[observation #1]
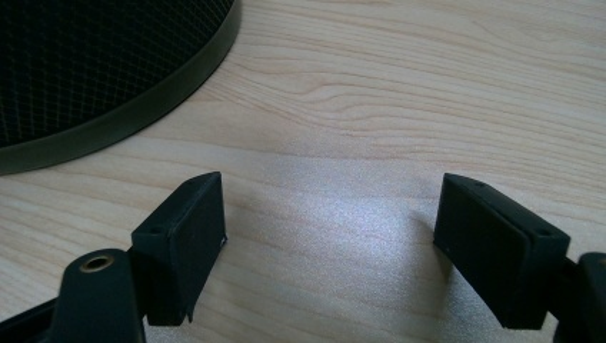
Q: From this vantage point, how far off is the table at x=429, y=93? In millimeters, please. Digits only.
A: 137
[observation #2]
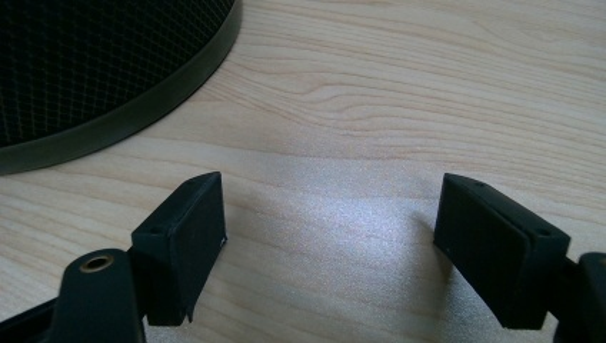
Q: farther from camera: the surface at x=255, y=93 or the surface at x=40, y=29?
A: surface at x=255, y=93
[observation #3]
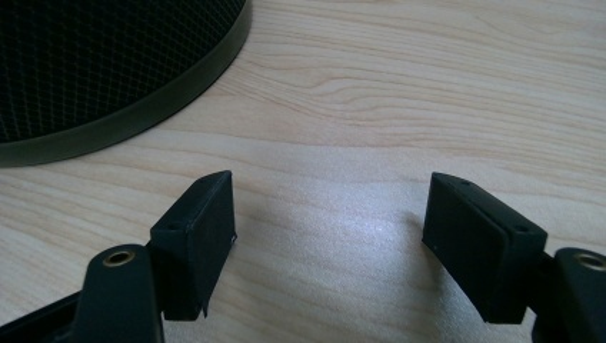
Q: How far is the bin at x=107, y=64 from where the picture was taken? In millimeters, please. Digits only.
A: 105
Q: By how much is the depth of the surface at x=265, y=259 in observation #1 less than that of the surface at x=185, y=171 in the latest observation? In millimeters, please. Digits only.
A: 21
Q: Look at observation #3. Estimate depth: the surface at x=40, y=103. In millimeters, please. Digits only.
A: 103
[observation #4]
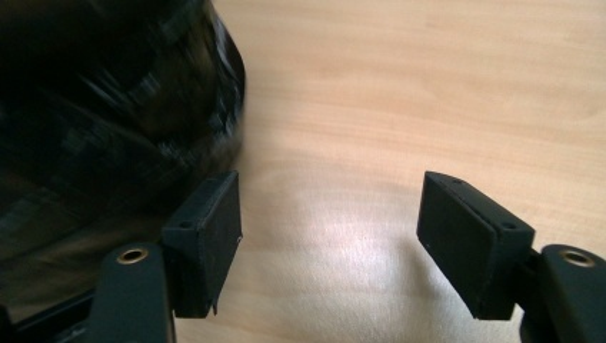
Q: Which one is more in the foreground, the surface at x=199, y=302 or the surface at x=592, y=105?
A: surface at x=199, y=302
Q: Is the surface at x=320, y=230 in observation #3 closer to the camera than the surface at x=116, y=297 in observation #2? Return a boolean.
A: False
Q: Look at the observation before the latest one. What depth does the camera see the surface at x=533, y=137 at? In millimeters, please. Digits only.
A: 126
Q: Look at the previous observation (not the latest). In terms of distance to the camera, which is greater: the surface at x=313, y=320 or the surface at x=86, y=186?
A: surface at x=86, y=186
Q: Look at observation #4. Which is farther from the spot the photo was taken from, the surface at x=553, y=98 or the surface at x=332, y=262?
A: surface at x=553, y=98
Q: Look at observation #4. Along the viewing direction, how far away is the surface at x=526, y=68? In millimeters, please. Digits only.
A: 162
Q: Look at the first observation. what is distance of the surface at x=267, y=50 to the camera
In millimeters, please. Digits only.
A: 151
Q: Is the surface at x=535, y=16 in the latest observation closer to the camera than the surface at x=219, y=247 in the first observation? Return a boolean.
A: False
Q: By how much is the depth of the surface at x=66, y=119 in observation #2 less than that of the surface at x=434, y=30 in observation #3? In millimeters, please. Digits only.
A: 58
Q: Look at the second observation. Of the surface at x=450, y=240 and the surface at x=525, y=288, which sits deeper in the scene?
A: surface at x=450, y=240
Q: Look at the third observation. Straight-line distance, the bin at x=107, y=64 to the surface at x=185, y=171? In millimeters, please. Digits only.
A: 45
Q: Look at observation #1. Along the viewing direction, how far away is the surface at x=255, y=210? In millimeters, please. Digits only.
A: 110
